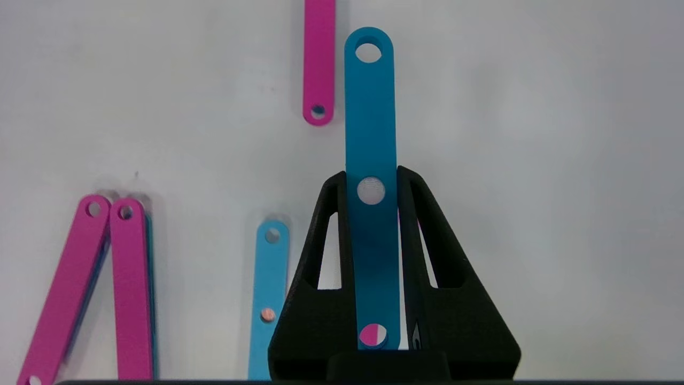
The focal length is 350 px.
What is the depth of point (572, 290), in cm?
23.6
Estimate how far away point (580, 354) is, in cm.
23.4
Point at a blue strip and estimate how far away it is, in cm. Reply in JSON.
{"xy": [376, 305], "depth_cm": 13.0}
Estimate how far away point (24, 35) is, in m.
0.229
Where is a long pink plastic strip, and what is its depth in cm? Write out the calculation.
Pixel: (319, 90)
Edges: (304, 62), (334, 62)
Size in the image = 334 - 304 = 30 px
Real size ~ 1.9 cm
Depth = focal length * real size / size in the image = 350 * 1.9 / 30 = 22.2 cm
